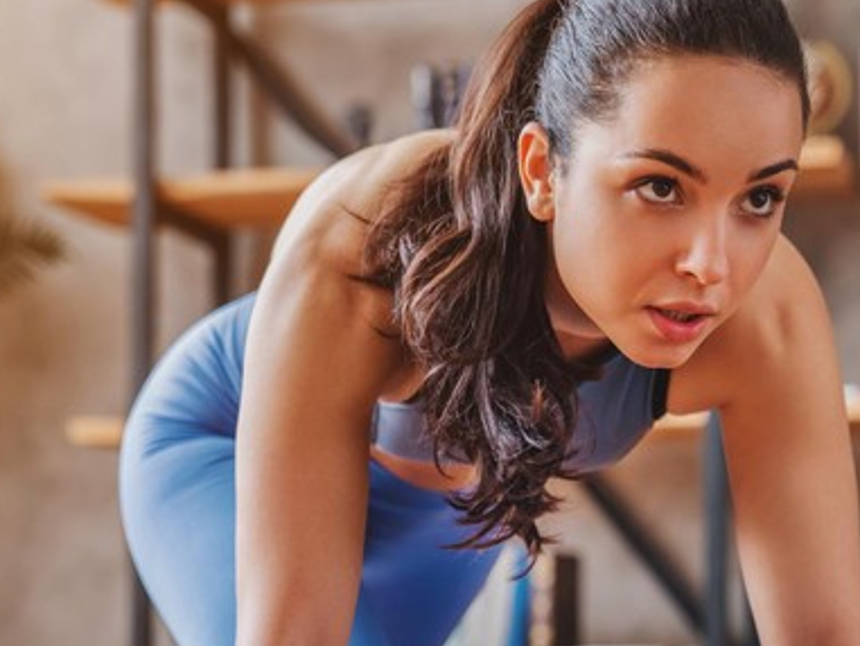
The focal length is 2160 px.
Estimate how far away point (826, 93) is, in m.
3.83
